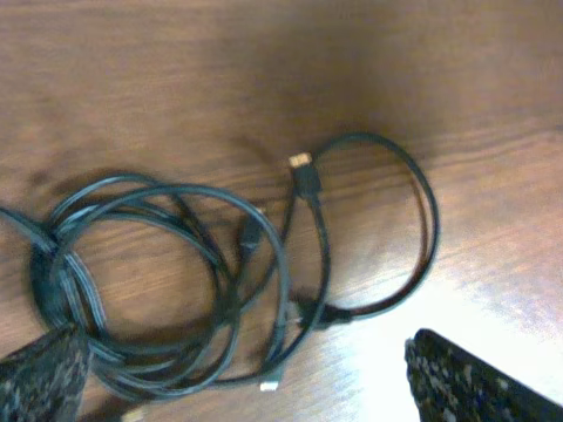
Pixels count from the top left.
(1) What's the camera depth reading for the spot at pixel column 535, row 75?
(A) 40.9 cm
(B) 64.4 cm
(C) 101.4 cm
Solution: (A) 40.9 cm
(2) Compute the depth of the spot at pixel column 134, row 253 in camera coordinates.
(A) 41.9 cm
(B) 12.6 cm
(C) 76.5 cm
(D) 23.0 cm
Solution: (D) 23.0 cm
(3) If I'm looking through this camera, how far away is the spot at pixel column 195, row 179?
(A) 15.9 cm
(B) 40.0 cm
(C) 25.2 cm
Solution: (C) 25.2 cm
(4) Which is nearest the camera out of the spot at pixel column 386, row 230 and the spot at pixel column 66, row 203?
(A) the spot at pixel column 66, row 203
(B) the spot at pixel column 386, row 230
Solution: (A) the spot at pixel column 66, row 203
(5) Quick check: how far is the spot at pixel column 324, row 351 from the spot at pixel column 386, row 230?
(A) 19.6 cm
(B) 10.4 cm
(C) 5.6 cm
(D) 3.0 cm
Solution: (B) 10.4 cm
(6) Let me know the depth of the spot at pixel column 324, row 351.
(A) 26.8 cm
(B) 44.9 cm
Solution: (A) 26.8 cm
